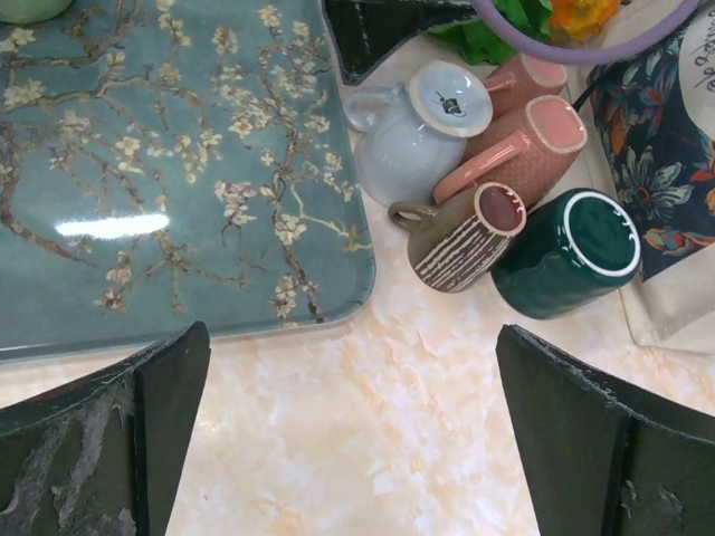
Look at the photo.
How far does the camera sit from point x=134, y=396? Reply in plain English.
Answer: Point x=134, y=396 has a depth from the camera of 3.9 inches.
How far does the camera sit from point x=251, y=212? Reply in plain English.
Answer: Point x=251, y=212 has a depth from the camera of 14.2 inches.
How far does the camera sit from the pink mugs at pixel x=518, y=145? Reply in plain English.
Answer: The pink mugs at pixel x=518, y=145 has a depth from the camera of 13.8 inches.
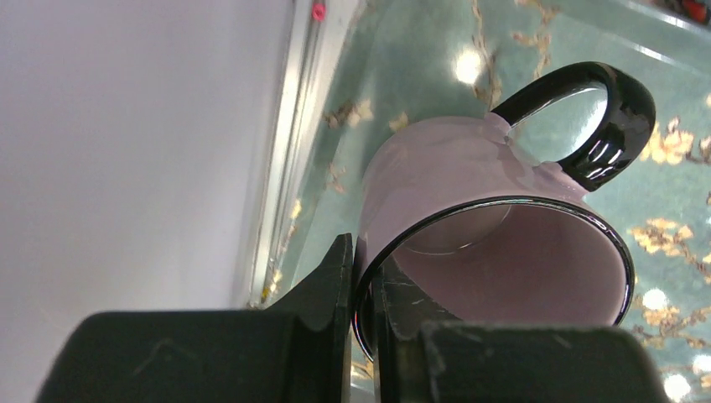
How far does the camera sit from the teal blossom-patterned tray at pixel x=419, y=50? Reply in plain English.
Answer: The teal blossom-patterned tray at pixel x=419, y=50 has a depth from the camera of 6.5 inches.
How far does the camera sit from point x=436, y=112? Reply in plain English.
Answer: Point x=436, y=112 has a depth from the camera of 6.9 inches.
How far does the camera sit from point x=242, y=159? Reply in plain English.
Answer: Point x=242, y=159 has a depth from the camera of 8.3 inches.
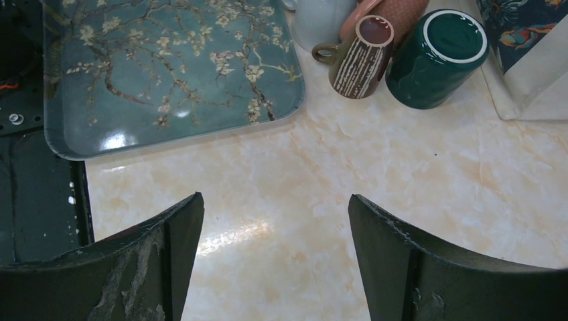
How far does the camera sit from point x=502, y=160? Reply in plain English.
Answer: Point x=502, y=160 has a depth from the camera of 14.2 inches.
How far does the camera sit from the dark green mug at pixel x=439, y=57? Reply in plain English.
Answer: The dark green mug at pixel x=439, y=57 has a depth from the camera of 11.8 inches.
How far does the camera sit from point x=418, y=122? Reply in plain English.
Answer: Point x=418, y=122 has a depth from the camera of 14.6 inches.
